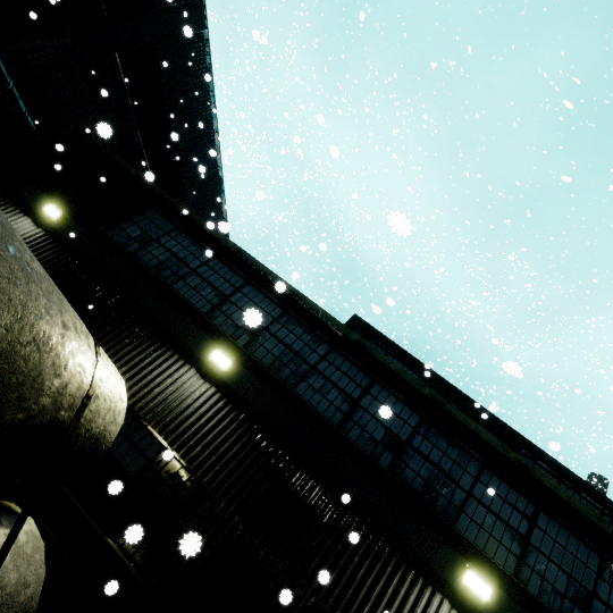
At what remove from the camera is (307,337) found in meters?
8.35

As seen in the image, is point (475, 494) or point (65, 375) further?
point (475, 494)

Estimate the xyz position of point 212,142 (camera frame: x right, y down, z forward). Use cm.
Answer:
(-488, -856, 1961)

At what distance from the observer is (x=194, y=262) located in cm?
933

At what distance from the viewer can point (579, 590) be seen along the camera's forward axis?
5.90m

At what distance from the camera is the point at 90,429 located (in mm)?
4399

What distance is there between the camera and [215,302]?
28.5ft

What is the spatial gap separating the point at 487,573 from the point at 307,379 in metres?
4.59

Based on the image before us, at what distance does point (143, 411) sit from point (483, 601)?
659 cm

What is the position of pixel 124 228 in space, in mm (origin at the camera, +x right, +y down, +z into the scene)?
(-4717, -1993, 9759)

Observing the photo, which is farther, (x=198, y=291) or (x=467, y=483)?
(x=198, y=291)

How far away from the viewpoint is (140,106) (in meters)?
15.8

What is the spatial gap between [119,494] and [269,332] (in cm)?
407

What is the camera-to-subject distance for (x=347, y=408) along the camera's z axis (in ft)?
24.4

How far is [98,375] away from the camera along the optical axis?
14.3 ft

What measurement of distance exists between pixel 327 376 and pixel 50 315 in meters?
5.40

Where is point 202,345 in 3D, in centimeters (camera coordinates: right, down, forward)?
(-220, 85, 782)

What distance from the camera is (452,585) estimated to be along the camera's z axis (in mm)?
5695

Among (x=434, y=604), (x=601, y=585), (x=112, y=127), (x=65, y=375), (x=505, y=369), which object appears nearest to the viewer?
(x=505, y=369)

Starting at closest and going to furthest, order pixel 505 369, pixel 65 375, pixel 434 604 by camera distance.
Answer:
pixel 505 369
pixel 65 375
pixel 434 604

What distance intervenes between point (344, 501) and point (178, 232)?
787cm

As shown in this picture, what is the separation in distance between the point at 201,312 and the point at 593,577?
911 centimetres

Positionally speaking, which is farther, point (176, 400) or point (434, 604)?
point (176, 400)
